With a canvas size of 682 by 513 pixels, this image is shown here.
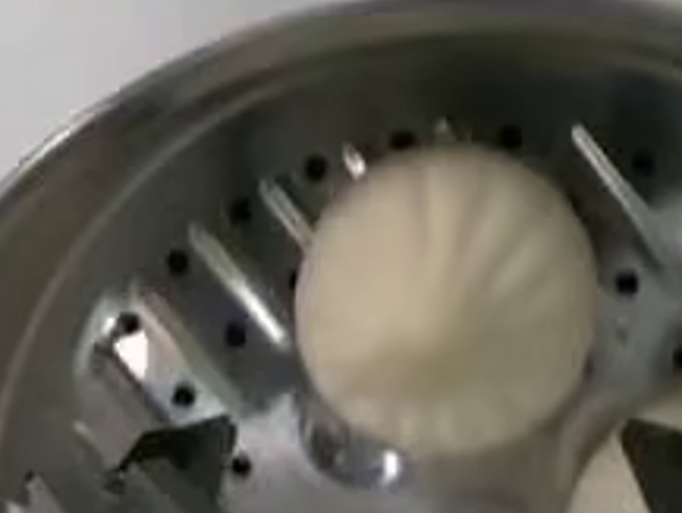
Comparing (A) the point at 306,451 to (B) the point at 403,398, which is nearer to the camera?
(B) the point at 403,398

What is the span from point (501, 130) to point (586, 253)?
0.139ft

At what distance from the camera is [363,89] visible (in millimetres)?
269

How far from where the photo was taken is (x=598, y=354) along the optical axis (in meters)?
0.274

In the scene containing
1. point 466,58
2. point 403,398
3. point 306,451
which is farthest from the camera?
point 306,451

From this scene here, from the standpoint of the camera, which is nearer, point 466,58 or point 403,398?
point 403,398

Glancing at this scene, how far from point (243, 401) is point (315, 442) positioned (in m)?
0.023

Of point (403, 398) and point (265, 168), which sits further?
point (265, 168)

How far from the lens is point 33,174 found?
0.208m

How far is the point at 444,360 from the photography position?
0.760 feet

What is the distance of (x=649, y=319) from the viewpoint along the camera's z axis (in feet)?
0.890

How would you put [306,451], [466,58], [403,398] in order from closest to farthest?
[403,398]
[466,58]
[306,451]

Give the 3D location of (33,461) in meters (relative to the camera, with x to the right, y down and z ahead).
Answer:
(-0.086, 0.057, 0.294)

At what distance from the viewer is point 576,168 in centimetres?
26.8

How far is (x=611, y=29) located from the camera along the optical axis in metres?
0.201

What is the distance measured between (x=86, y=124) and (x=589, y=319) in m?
0.125

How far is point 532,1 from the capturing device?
0.198 metres

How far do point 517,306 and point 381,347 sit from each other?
0.104 feet

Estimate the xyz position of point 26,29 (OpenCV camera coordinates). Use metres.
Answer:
(-0.132, -0.095, 0.433)

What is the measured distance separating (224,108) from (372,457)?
104mm

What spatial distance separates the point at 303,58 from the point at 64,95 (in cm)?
25.3

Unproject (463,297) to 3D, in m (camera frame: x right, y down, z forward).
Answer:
(0.028, 0.009, 0.230)

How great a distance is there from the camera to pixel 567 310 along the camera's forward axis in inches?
9.44
